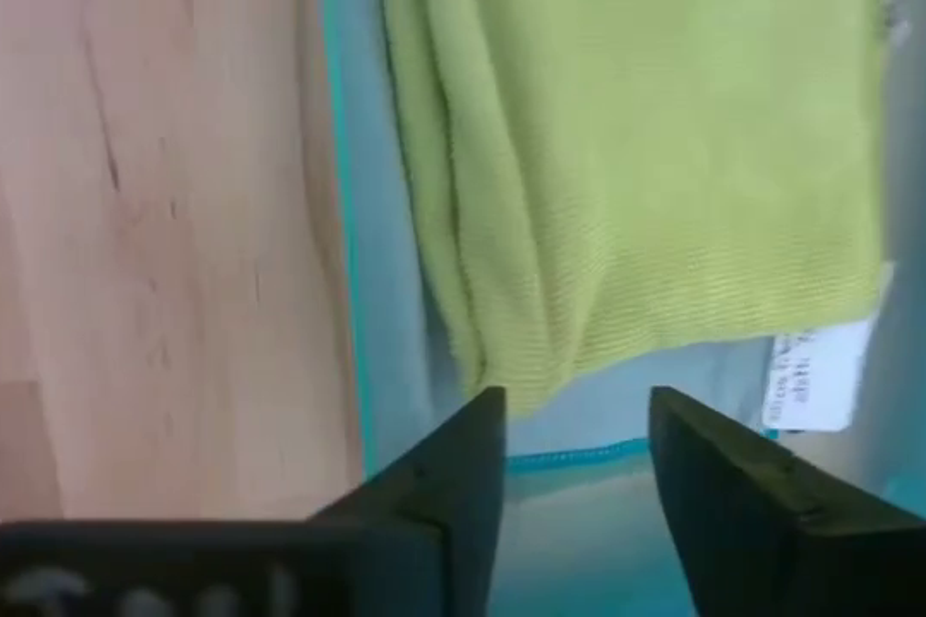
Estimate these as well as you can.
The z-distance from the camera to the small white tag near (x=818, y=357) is 23 centimeters.
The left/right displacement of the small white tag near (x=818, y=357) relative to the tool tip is 11 centimeters to the right.
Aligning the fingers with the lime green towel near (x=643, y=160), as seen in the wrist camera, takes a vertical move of 4 centimeters up.
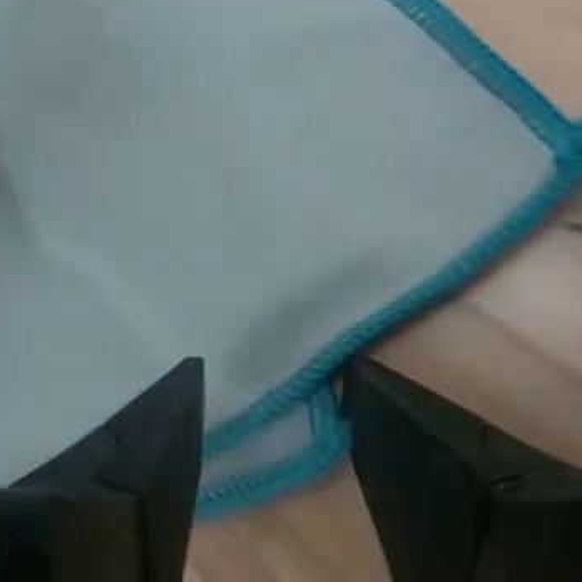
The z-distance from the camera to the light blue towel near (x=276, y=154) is 11 centimeters.
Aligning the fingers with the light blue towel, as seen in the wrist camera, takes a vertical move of 4 centimeters up.
